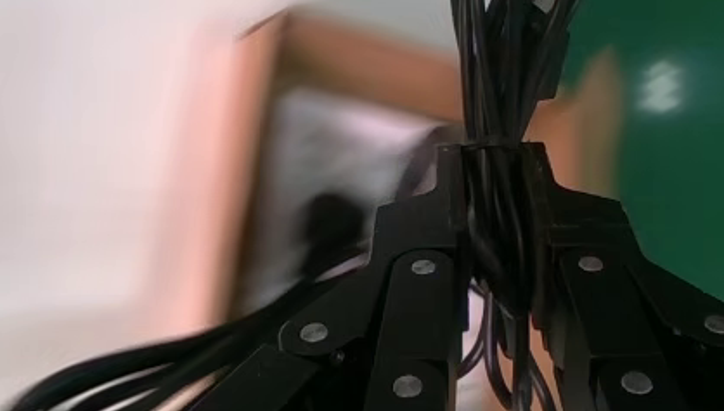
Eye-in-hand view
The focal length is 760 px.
The camera is separated from the point at (404, 304) by 0.107 metres.
The camera is separated from the point at (73, 231) by 0.349 metres.
Seen from the camera, the point at (343, 158) lies at a depth of 0.420 metres.
The distance between the lens and the point at (78, 257) is 0.349 metres.
The range from the camera to the point at (316, 215) is 0.408 metres.
The point at (719, 363) is at a depth of 0.093 metres.
In camera coordinates, the point at (560, 151) has a depth of 0.443 metres.
